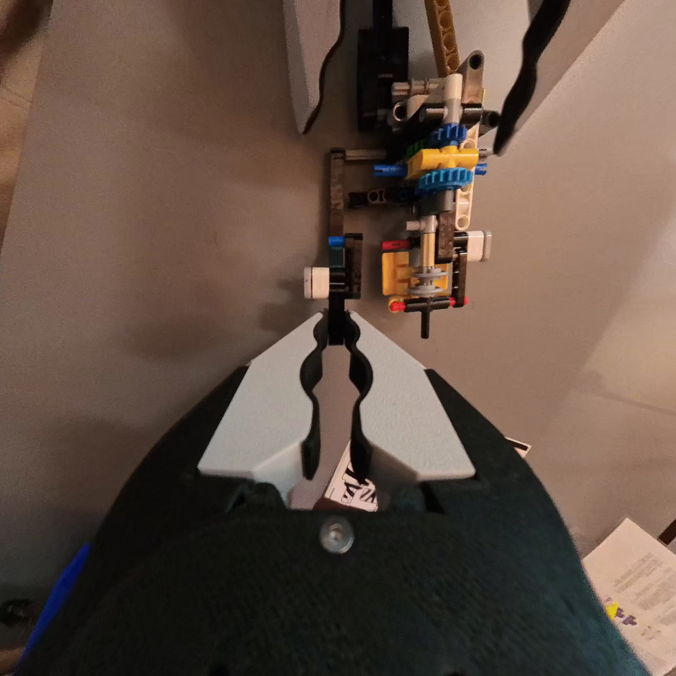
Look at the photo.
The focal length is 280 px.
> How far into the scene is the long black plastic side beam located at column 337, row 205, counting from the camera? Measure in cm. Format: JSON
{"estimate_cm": 15.9}
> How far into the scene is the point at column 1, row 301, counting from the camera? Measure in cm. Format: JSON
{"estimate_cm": 16.3}
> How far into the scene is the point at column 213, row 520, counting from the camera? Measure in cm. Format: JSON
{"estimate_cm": 5.5}
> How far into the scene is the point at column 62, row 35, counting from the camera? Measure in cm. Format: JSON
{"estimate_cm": 13.4}
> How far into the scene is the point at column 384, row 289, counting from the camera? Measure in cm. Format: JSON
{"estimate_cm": 16.6}
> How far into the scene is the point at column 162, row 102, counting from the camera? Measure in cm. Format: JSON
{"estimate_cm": 14.6}
